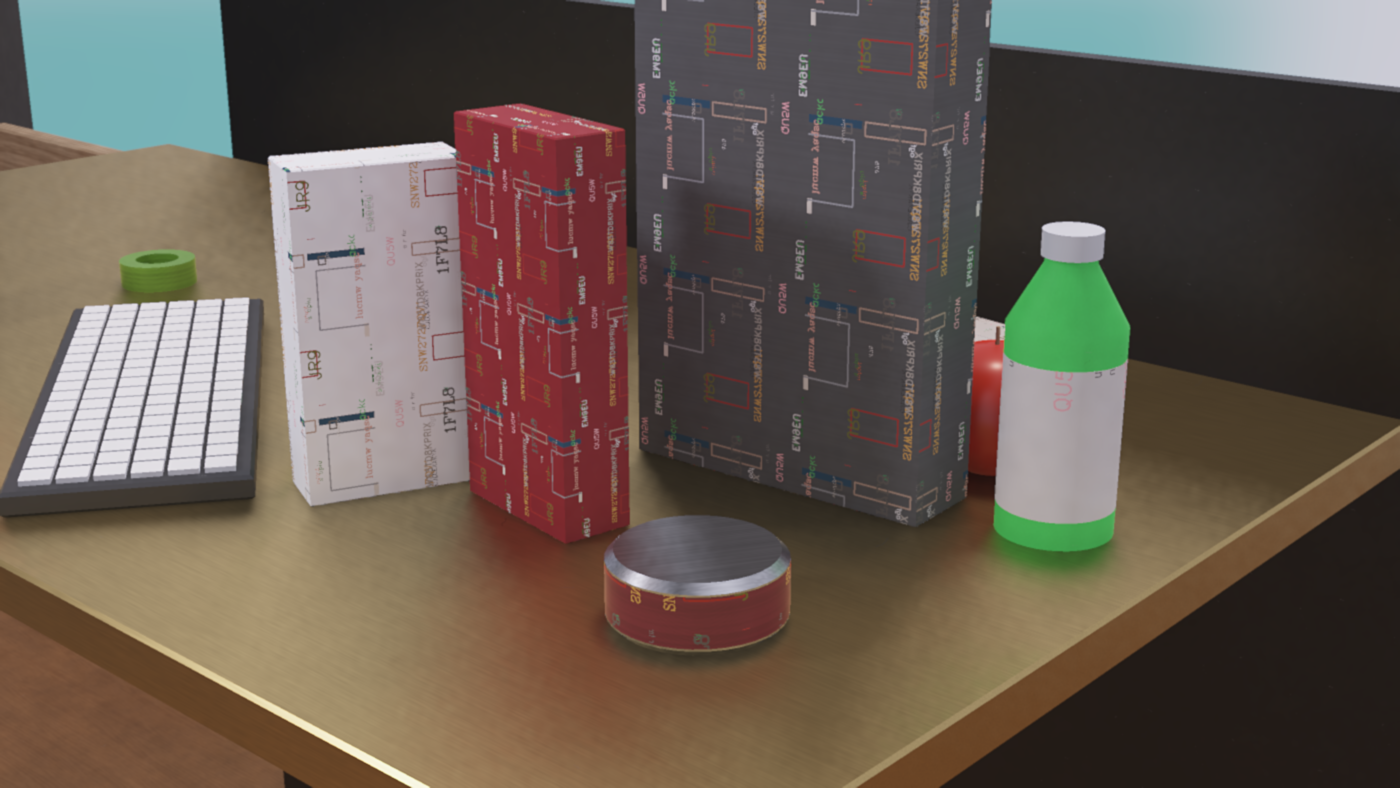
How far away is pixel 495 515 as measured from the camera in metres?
0.954

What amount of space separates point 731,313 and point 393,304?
0.179 metres

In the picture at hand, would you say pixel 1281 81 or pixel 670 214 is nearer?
pixel 670 214

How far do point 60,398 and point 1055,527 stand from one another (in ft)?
1.926

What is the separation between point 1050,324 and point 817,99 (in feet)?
0.529

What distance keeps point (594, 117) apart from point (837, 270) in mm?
726

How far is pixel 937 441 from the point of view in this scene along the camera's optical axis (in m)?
0.938

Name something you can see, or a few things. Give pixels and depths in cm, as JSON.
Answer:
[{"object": "box", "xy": [545, 316], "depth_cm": 88.9}, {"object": "keyboard", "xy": [144, 411], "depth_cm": 106.7}]

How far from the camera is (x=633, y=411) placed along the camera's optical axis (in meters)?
1.110

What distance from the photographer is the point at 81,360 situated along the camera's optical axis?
1150mm

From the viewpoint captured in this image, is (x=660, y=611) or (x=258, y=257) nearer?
(x=660, y=611)

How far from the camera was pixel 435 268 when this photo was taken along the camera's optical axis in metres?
0.955

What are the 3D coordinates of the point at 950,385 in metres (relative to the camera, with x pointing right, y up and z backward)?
(0.129, 0.004, -0.937)

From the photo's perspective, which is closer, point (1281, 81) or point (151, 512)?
point (151, 512)

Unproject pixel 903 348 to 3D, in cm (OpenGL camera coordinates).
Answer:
(10.2, 2.3, -91.4)

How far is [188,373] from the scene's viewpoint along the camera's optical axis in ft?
3.698

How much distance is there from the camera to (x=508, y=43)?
166.1 centimetres

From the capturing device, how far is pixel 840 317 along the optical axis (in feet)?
3.062
